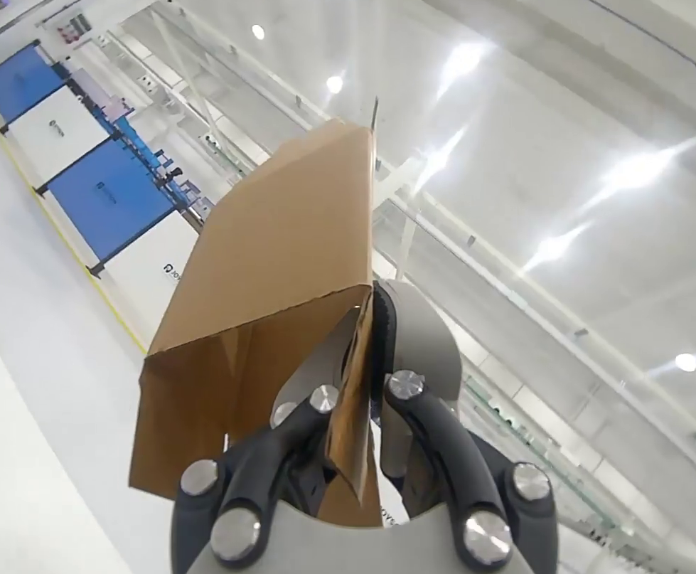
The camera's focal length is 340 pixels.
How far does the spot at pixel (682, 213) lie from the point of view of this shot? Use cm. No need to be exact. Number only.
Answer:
307
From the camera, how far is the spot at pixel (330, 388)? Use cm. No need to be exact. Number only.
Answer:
9
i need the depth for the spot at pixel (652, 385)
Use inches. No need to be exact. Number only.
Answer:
154
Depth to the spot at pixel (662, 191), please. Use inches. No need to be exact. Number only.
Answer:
122
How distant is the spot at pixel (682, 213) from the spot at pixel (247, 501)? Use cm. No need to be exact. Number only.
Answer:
451
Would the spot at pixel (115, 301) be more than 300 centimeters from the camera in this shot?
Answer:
Yes
